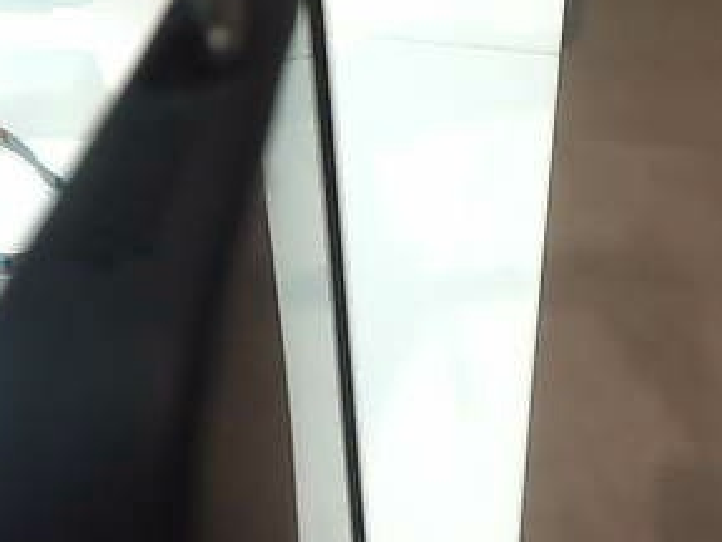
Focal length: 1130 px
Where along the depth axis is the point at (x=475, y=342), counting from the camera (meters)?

about 0.583 m

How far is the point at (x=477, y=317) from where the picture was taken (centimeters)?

about 59.5 cm

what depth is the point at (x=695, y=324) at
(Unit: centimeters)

about 156.3 cm

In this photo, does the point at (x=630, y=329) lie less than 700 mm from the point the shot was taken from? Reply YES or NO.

NO

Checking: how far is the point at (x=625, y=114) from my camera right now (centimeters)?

about 187.3 cm

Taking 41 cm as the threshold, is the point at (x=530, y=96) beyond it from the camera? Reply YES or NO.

YES

